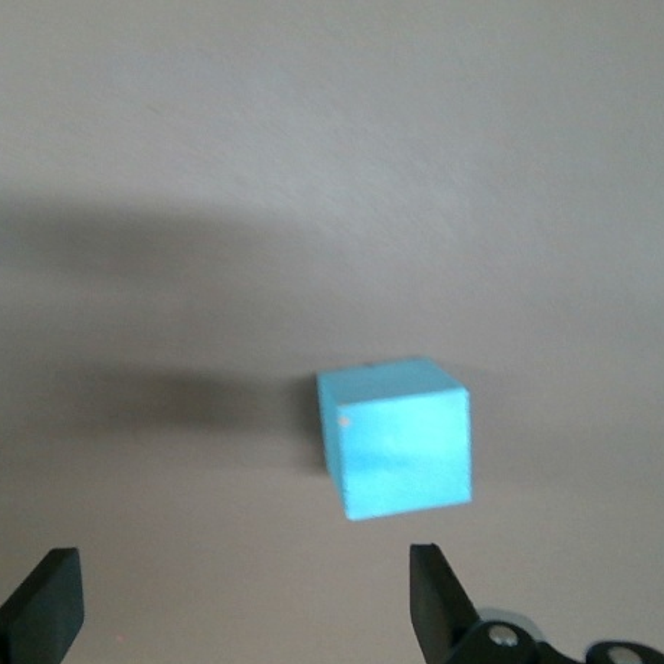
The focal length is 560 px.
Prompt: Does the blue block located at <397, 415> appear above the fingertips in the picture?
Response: Yes

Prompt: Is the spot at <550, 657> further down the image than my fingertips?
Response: Yes

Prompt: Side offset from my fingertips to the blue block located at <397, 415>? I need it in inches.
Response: Right: 2.5 in

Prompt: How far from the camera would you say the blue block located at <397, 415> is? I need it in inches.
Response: About 10.1 in

